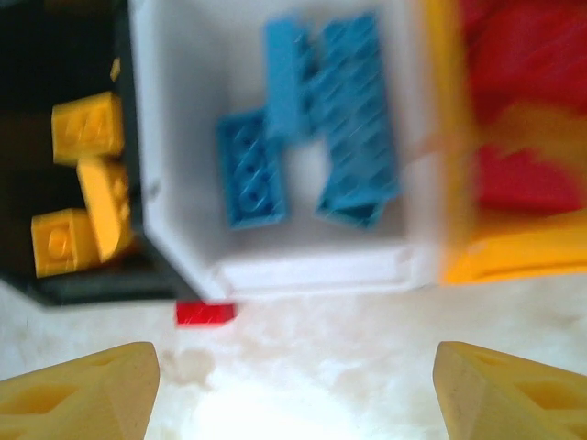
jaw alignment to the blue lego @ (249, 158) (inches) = 1.0 to the left; 0.7 up
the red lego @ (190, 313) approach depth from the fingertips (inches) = 4.0
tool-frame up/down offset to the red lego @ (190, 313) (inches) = 2.7 down
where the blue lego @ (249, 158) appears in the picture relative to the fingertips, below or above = above
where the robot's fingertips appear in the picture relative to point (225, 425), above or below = above
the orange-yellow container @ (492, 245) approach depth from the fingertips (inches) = 2.5
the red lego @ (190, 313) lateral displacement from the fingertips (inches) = 2.4 to the left
